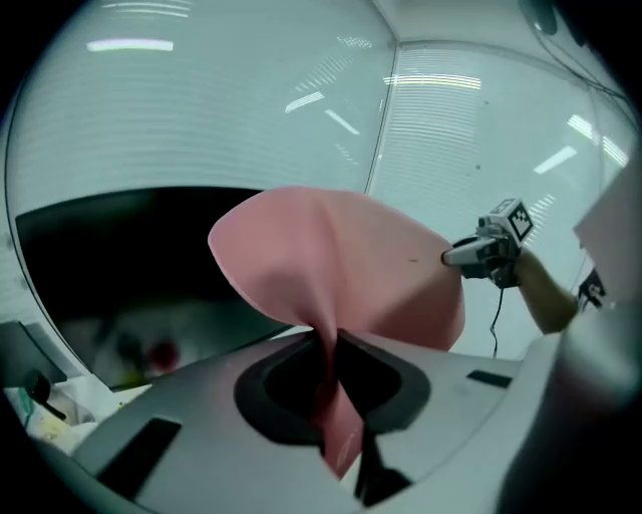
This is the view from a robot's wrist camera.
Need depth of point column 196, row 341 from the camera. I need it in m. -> Around 0.229 m.
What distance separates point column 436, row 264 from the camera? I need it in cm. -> Around 21.7 cm.
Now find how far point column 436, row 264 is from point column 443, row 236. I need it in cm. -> Around 52.5 cm.
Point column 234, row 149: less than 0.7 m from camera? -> Yep.
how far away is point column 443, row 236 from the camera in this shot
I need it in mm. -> Around 580 mm.
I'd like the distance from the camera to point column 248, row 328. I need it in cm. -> Around 31.8 cm.
